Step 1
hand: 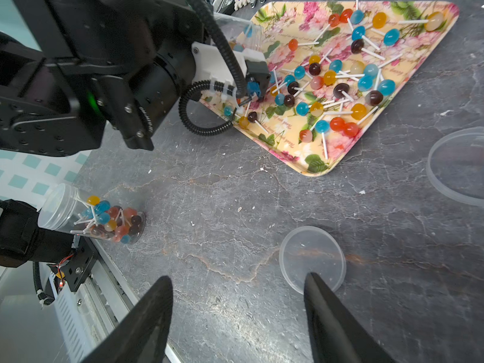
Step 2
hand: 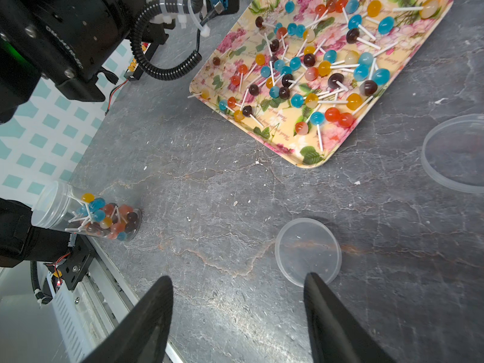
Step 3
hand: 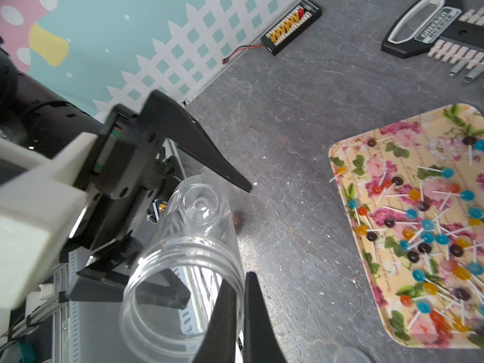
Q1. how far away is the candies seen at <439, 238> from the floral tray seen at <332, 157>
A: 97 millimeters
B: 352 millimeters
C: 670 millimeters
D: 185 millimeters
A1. D

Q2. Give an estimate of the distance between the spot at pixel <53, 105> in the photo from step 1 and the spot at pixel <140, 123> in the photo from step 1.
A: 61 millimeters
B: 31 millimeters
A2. A

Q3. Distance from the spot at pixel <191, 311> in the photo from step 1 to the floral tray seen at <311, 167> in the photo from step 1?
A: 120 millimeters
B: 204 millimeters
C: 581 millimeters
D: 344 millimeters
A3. B

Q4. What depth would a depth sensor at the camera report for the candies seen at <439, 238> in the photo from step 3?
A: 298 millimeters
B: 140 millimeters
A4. A

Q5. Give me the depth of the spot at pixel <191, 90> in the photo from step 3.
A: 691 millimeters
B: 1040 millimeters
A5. A

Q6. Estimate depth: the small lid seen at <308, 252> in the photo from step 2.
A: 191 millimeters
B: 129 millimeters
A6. A

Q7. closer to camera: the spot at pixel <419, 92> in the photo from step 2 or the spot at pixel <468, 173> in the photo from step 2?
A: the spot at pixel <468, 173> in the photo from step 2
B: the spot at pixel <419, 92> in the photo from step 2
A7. A

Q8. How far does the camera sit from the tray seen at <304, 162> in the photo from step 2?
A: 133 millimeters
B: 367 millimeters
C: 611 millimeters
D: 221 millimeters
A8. D

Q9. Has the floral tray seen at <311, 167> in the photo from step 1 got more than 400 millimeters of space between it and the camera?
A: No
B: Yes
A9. A

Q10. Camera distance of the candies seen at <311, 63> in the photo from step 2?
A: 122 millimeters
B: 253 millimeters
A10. B

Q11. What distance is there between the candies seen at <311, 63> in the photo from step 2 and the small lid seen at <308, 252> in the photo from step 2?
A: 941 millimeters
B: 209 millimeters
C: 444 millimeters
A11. B

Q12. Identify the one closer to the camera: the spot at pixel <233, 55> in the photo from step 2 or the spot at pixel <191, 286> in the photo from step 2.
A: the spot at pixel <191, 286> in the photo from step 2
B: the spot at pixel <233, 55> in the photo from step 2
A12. A

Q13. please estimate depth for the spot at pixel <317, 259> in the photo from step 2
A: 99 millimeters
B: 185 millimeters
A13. B

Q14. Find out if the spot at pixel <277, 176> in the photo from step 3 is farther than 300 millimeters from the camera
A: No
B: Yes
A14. B

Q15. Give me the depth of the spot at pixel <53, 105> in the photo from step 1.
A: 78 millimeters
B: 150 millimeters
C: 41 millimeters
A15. B

